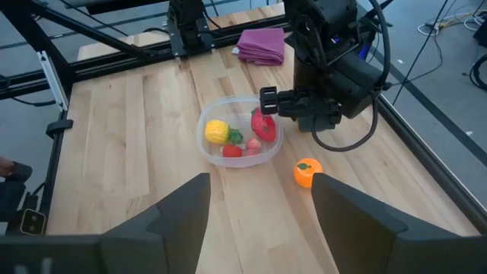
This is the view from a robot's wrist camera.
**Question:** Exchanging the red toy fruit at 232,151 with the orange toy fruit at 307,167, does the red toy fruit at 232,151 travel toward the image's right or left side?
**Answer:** Right.

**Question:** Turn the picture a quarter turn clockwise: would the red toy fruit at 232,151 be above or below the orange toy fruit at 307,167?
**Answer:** Above.

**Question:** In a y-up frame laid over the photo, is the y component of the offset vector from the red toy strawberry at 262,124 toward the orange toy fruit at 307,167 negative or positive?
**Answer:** Negative.

